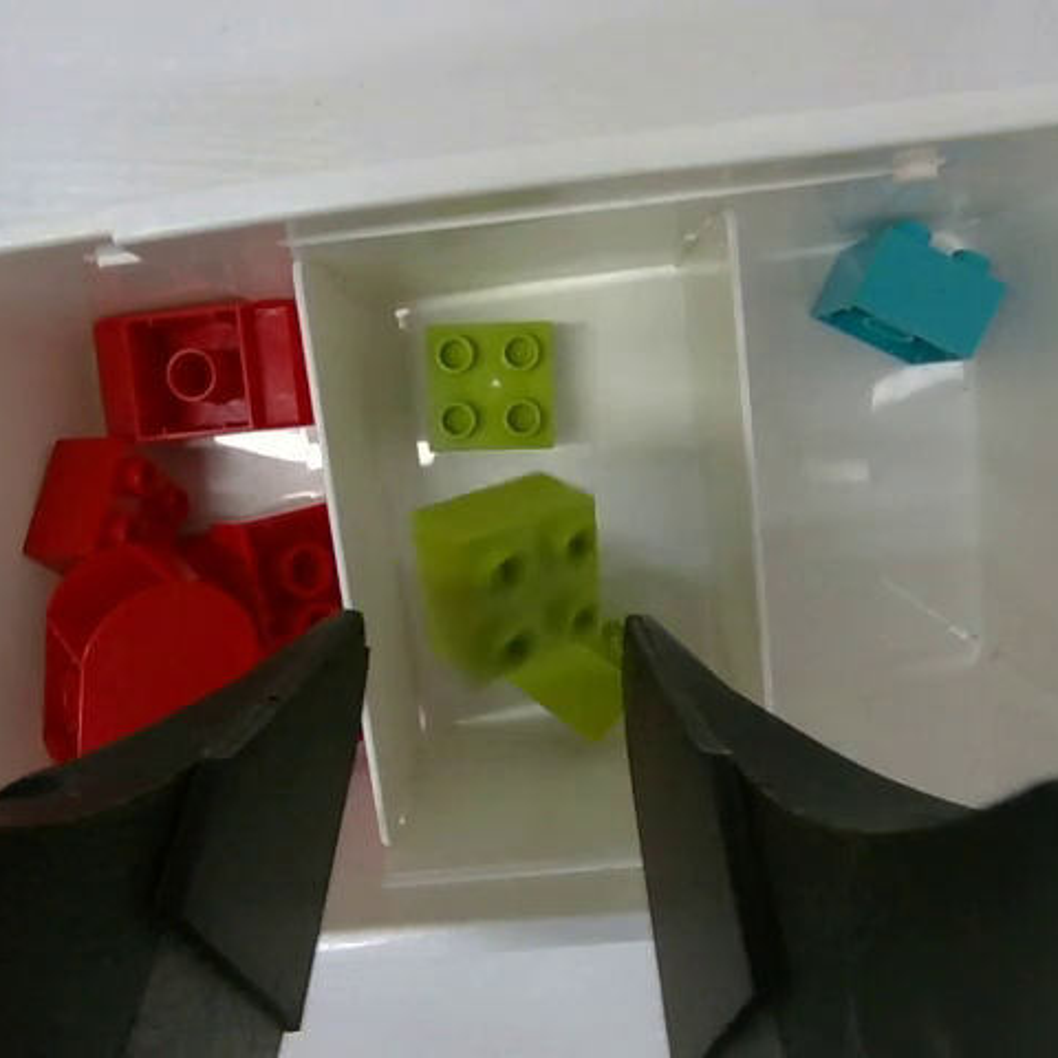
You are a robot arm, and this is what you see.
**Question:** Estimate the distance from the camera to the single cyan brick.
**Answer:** It's 199 mm away.

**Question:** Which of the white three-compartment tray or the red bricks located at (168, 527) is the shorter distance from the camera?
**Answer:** The closer one is the white three-compartment tray.

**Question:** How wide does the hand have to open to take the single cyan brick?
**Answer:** My estimate is 39 mm.

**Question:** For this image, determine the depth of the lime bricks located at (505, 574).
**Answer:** The depth is 205 mm.

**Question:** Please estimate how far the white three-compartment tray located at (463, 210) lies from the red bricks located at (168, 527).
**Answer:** Just about 122 mm.

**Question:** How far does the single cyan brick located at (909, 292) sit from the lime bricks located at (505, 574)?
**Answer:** I get 114 mm.

